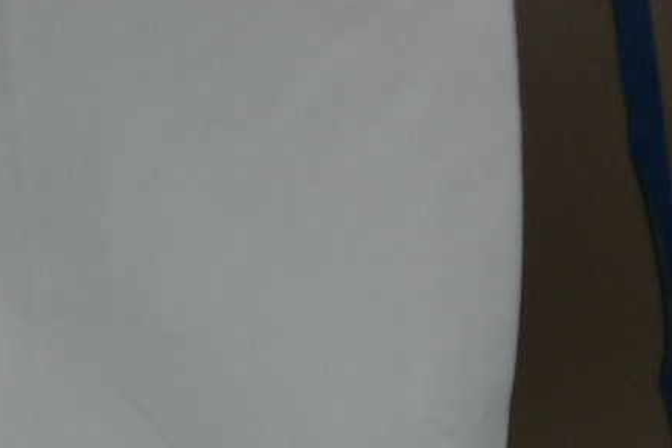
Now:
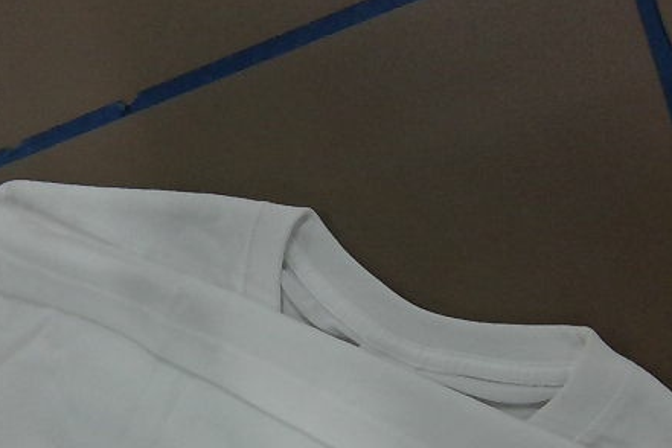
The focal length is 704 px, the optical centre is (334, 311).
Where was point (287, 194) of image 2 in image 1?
out of view
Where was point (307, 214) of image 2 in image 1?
out of view
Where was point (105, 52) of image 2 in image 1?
out of view
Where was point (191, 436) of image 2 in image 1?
out of view
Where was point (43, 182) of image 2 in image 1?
out of view
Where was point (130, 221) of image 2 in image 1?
out of view
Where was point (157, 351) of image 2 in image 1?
out of view
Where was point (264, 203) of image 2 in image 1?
out of view
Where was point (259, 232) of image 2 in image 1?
out of view
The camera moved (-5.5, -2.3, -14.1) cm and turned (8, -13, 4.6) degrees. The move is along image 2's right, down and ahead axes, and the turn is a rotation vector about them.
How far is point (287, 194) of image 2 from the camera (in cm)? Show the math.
Match in image 1: out of view, so can't triangulate
Depth by eye ≈ 36.0 cm
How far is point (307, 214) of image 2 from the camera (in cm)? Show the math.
Match in image 1: out of view, so can't triangulate
Depth by eye ≈ 35.1 cm
